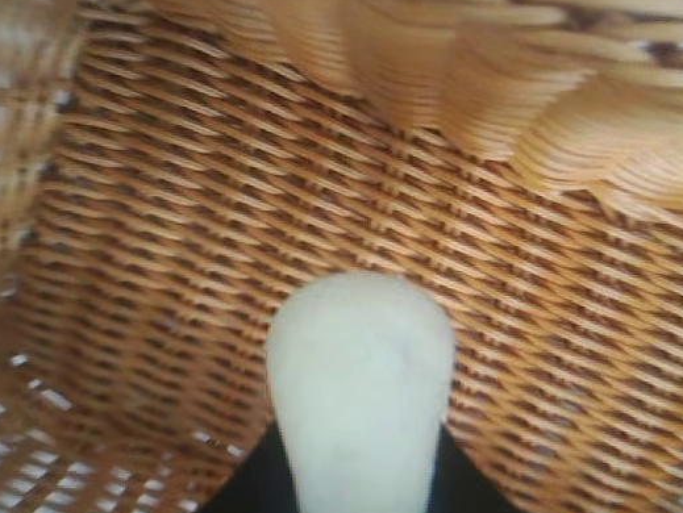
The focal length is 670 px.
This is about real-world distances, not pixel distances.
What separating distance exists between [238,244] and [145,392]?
0.057 metres

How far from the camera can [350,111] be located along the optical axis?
0.183 m

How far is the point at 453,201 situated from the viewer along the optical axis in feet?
0.609

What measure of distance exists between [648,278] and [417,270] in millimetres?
63

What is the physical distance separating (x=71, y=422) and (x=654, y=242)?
0.589 ft

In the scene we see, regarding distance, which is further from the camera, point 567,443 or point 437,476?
point 567,443

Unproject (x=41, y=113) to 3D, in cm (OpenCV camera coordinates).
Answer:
(-8.1, -3.9, 18.7)

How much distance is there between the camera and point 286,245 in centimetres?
19.4

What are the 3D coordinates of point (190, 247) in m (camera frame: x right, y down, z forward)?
(-0.044, -0.002, 0.197)

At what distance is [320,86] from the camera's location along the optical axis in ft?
0.599

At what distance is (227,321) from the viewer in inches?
7.91

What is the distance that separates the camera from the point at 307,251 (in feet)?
0.635

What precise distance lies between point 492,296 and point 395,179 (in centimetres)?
4.4

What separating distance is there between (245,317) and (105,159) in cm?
6.0

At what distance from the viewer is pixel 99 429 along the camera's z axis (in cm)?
21.2

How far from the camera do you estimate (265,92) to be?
0.184 metres

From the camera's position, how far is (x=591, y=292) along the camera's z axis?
0.188 meters

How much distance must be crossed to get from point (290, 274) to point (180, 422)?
0.198 feet

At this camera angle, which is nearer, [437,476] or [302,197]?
[437,476]

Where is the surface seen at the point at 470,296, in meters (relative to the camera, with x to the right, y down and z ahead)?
(0.037, 0.012, 0.193)

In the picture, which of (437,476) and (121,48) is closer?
(437,476)
